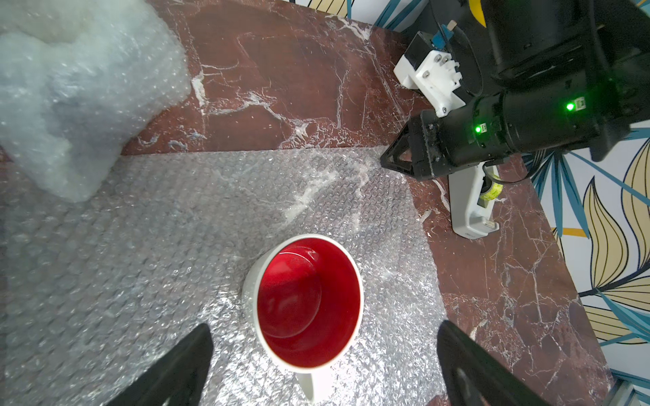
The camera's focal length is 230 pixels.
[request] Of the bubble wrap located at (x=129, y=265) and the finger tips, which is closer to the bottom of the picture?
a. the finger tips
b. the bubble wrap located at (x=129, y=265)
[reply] a
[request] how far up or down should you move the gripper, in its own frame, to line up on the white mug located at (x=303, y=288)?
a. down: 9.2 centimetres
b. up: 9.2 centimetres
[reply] a
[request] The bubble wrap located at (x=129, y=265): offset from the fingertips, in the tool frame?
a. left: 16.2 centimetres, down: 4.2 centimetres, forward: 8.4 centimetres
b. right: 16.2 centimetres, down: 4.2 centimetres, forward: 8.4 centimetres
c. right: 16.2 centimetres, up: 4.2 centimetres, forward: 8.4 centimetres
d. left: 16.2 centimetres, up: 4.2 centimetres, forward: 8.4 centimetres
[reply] a
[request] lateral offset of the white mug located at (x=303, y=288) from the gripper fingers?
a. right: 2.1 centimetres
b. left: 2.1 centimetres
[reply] b
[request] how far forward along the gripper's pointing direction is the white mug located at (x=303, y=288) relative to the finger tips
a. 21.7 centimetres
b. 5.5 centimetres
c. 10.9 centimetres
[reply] c
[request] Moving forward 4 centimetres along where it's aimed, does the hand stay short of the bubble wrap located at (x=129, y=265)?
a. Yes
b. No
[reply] a
